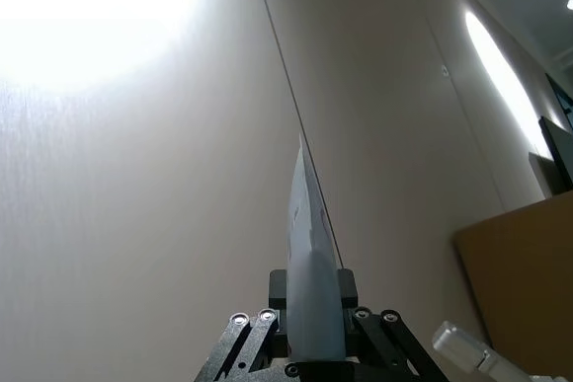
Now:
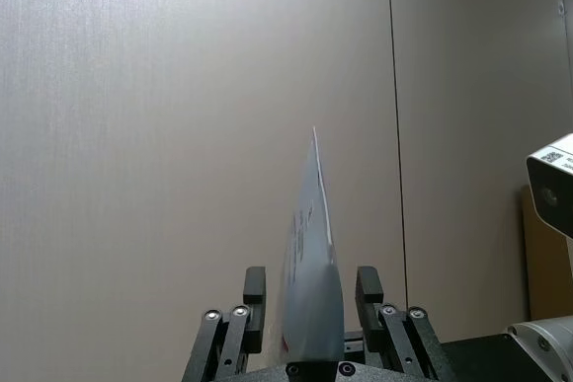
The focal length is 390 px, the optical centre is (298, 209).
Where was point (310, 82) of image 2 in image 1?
[236, 193]
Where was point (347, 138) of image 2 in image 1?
[281, 235]
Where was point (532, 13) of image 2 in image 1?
[422, 82]
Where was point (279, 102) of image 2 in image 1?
[209, 219]
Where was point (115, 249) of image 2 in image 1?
out of view
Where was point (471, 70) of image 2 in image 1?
[381, 143]
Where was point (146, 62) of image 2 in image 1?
[75, 218]
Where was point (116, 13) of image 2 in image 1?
[39, 181]
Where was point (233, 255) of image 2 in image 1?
[190, 380]
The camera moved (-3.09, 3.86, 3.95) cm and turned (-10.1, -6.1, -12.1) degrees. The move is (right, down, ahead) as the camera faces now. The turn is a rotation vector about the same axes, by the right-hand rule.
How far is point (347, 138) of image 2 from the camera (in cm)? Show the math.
Match in image 1: (281, 235)
Lens distortion: small
Corrected for the turn = (281, 235) rotated by (10.1, 6.1, 12.1) degrees = (325, 167)
Parallax in y = 167 - 138 = 29 px
Pixels from centre = 167 - 209 = -42 px
Depth = (focal length · move down - pixels from centre · move ahead) / parallax = (390 · 3.86 - (-42) · 3.95) / 29 = (1505.4 - (-165.9)) / 29 = 1671.3 / 29 = 57.6 cm
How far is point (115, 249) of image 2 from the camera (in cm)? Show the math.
Match in image 1: out of view, so can't triangulate
Depth by eye ≈ 36.0 cm
